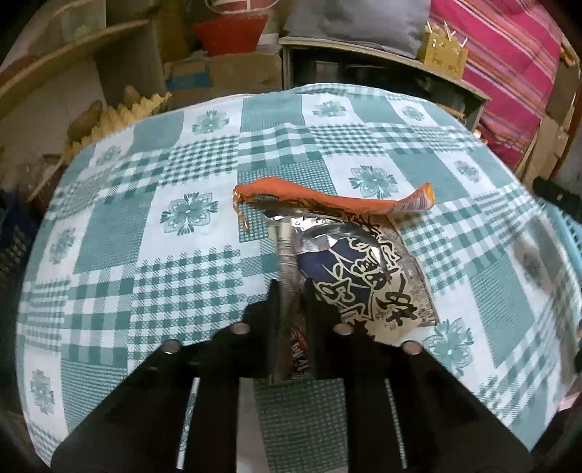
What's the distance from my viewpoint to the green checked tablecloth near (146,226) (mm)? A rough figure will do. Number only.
154

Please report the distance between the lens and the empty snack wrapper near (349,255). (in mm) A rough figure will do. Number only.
130

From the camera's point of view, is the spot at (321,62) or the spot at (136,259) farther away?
spot at (321,62)

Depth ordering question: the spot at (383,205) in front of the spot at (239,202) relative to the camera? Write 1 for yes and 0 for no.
1

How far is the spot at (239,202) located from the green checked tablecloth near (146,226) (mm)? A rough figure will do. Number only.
81

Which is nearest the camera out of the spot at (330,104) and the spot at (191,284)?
spot at (191,284)

